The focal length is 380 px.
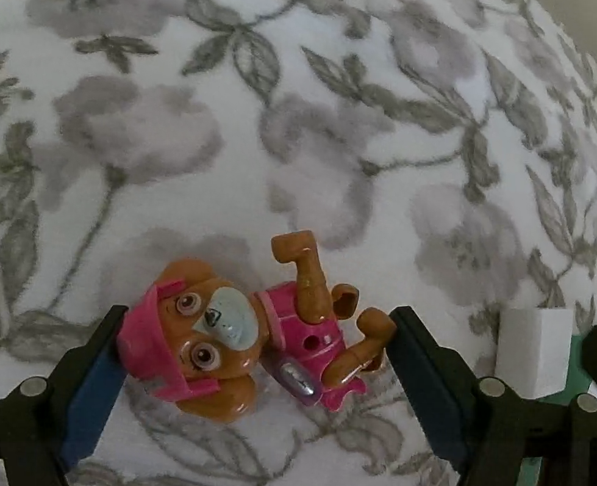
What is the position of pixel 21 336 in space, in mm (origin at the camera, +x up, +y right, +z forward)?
(-37, -99, 106)

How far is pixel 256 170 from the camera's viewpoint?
0.142 metres

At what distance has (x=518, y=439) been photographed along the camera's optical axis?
6.3 centimetres

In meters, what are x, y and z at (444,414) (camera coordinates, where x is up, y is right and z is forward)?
(-0.043, 0.037, 0.082)

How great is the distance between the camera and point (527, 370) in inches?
5.60

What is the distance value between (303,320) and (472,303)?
101 mm

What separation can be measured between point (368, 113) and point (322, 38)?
0.043 metres

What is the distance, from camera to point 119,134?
128mm

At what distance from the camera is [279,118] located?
0.149 metres

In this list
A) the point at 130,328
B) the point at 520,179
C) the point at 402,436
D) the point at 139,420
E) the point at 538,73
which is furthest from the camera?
the point at 538,73

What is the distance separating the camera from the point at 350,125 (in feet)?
0.518

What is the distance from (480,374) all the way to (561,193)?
0.430 ft

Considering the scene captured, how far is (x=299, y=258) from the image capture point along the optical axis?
0.105 metres

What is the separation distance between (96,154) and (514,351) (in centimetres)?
20.0

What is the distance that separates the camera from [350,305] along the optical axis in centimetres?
12.7

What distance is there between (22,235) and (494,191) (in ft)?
0.714

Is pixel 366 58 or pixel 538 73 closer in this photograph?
pixel 366 58

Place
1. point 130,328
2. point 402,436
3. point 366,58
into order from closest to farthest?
1. point 130,328
2. point 402,436
3. point 366,58

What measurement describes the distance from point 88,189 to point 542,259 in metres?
0.230

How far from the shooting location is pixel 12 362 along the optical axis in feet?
0.337

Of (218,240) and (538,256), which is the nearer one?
(218,240)

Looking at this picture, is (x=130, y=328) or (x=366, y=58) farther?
(x=366, y=58)

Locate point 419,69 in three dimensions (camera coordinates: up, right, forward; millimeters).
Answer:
(89, 65, 174)
